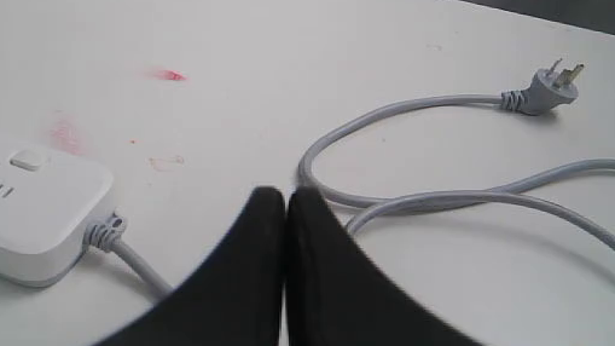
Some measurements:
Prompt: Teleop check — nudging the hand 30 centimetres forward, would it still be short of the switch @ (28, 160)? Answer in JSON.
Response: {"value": false}

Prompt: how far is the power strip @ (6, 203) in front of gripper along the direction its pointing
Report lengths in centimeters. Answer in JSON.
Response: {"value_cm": 16.8}

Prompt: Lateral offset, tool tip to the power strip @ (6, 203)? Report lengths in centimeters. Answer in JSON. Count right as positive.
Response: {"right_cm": -13.8}

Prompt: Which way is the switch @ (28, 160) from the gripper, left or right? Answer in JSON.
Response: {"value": "left"}

